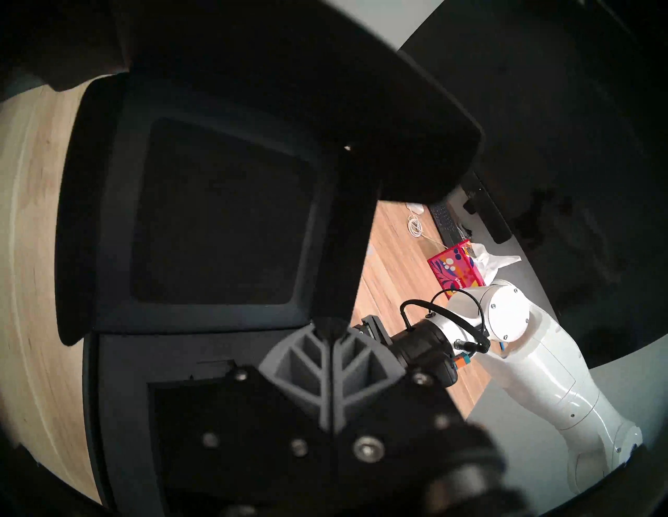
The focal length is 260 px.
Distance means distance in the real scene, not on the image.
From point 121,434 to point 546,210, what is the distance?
121.7 cm

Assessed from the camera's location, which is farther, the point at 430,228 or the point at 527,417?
the point at 527,417

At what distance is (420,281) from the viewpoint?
762mm

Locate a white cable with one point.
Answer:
(416, 225)

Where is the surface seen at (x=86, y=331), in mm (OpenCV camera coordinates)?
(-201, 61, 169)

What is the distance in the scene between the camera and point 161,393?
194mm

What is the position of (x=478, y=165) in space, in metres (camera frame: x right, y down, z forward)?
(0.599, -0.373, 0.981)

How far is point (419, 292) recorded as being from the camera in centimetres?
73.4

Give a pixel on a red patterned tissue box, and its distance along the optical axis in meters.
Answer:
(453, 268), 0.780 meters

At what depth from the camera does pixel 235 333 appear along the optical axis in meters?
0.254

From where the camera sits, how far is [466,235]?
3.695ft

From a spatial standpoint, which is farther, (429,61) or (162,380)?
(429,61)

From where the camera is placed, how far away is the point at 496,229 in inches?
37.91

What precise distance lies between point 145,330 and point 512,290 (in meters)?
0.419

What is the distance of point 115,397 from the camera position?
17.0cm

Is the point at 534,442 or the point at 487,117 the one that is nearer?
the point at 487,117

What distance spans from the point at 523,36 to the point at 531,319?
1111mm

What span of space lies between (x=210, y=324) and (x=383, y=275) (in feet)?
1.646

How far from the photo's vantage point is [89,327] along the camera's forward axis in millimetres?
172
